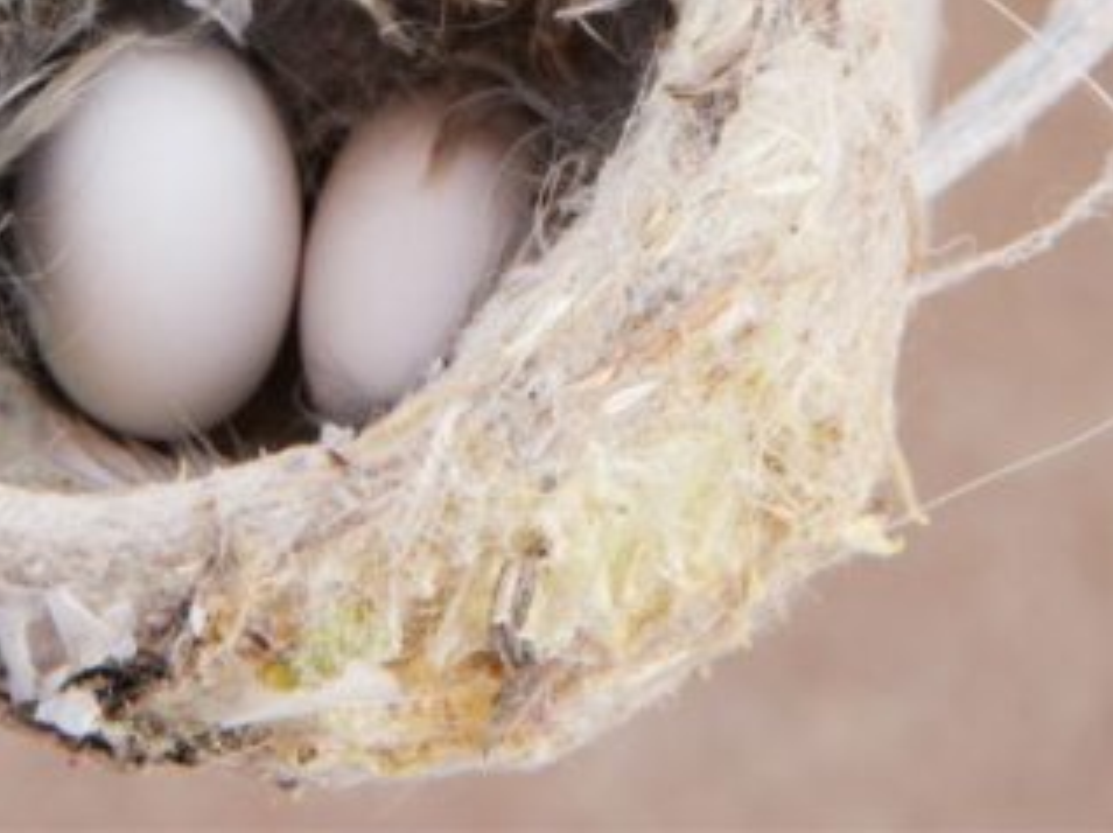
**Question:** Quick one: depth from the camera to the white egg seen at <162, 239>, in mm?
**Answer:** About 130 mm from the camera.

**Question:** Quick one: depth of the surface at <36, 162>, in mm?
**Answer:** About 133 mm from the camera.

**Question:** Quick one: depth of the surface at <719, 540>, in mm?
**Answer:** About 116 mm from the camera.

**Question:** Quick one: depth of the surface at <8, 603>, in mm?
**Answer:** About 112 mm from the camera.

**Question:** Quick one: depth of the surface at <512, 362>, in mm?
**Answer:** About 115 mm from the camera.

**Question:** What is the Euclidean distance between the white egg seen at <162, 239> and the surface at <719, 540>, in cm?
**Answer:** approx 2.4 cm

